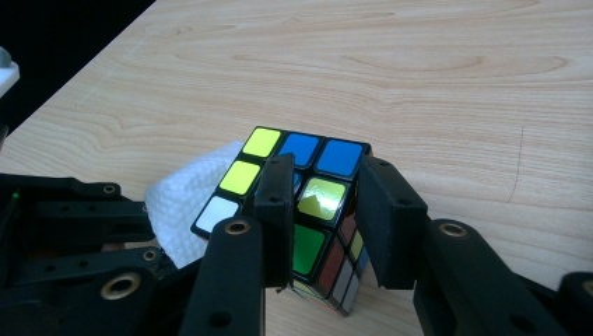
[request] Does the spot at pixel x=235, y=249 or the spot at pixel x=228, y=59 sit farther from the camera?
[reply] the spot at pixel x=228, y=59
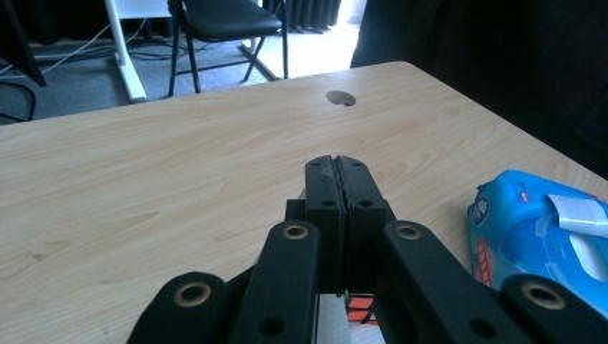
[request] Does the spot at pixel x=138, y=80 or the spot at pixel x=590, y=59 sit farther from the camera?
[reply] the spot at pixel x=138, y=80
